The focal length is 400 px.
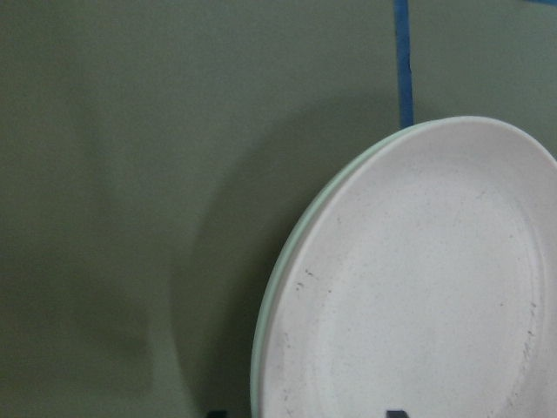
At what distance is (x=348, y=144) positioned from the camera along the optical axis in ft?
0.669

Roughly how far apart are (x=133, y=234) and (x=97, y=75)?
0.204 feet

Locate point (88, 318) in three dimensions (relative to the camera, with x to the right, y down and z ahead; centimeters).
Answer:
(-7.4, 4.1, 15.7)

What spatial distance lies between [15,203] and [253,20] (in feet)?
0.396

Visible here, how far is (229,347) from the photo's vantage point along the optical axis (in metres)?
0.183

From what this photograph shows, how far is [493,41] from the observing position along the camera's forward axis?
0.246 meters

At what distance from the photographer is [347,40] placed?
20.0cm

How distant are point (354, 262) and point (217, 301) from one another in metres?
0.066

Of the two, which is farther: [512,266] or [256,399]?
[512,266]

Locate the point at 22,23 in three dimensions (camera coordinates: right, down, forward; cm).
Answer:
(-9.0, -6.6, 14.1)

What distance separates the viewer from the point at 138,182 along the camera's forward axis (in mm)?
161

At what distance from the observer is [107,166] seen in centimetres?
15.6

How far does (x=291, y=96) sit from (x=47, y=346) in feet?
0.474

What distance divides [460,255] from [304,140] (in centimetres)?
11.0

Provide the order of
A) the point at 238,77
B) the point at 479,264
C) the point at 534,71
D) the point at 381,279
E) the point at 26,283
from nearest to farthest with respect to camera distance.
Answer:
1. the point at 26,283
2. the point at 238,77
3. the point at 381,279
4. the point at 479,264
5. the point at 534,71

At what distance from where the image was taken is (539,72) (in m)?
0.267

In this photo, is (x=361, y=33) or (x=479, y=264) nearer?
(x=361, y=33)

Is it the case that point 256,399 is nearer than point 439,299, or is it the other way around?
point 256,399

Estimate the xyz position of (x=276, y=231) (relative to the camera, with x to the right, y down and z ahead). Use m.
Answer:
(-0.001, 0.009, 0.189)

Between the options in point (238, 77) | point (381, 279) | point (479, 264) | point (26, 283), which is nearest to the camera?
point (26, 283)

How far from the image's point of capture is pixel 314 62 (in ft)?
0.631

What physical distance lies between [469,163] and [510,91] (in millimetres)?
85

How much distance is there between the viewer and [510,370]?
0.250m
